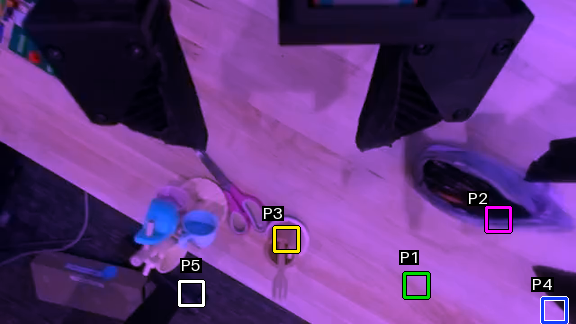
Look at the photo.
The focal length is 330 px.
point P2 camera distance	45 cm
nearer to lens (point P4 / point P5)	Point P4
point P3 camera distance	53 cm
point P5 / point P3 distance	135 cm
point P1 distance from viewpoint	58 cm
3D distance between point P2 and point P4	25 cm
